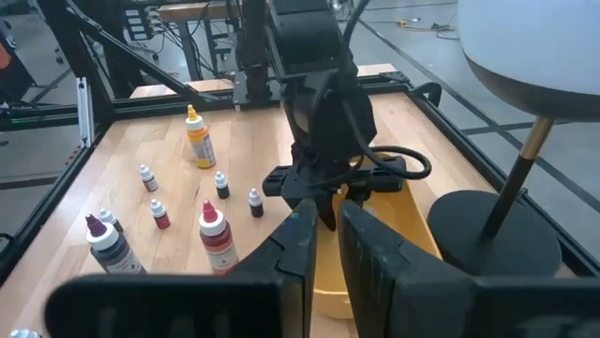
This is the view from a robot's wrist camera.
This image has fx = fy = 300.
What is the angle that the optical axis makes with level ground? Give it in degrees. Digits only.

39

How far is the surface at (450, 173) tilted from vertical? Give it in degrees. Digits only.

90

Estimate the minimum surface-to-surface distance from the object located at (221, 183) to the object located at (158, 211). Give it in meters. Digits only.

0.081

